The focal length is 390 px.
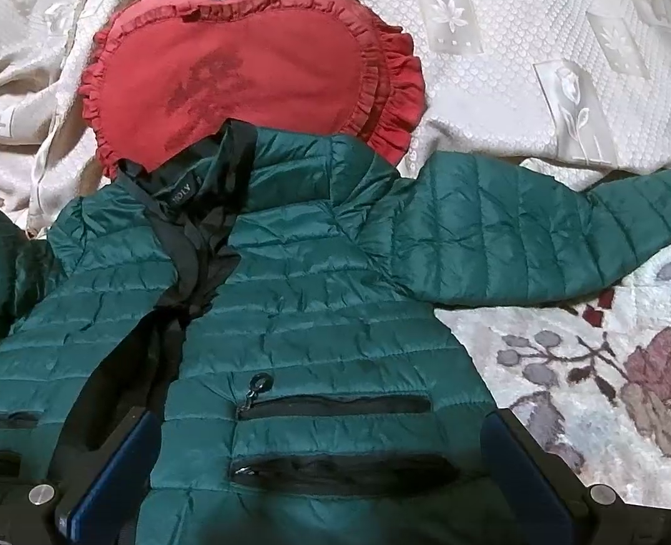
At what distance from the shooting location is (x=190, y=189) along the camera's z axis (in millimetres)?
406

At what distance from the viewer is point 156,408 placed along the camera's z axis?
0.689ft

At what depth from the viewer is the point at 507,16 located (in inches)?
17.19

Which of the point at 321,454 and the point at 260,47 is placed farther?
the point at 260,47

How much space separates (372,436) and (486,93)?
1.451 ft

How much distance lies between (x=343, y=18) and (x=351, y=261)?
28.4 cm

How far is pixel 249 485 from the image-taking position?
166 mm

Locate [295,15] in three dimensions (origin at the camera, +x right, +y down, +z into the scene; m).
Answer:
(-0.040, -0.293, 0.366)

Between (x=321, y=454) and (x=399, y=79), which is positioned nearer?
(x=321, y=454)

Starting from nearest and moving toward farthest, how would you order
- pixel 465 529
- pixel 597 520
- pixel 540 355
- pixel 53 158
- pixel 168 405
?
pixel 597 520, pixel 465 529, pixel 168 405, pixel 540 355, pixel 53 158

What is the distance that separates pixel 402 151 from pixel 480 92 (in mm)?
138

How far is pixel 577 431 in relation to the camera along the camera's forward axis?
0.201 meters

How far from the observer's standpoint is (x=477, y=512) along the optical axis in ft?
0.486

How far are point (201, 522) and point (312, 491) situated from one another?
57mm

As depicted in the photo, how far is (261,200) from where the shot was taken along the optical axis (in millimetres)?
415

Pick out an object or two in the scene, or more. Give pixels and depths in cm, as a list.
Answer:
- jacket (311, 335): 27.1 cm
- small light-lettered neck label (181, 191): 40.6 cm

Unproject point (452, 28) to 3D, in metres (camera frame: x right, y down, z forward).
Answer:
(0.173, -0.353, 0.458)

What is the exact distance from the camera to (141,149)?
0.410 m
